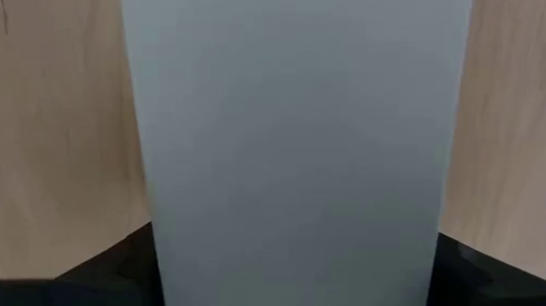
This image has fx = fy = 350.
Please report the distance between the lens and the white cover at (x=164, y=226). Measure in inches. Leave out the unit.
2.5
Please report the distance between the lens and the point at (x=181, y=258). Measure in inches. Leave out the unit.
2.6
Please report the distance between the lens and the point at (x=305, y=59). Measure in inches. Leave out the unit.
2.2
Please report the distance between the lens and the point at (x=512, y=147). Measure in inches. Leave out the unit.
4.9
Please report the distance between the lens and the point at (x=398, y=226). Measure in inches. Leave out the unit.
2.6
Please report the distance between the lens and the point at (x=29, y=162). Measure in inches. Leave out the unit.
4.4
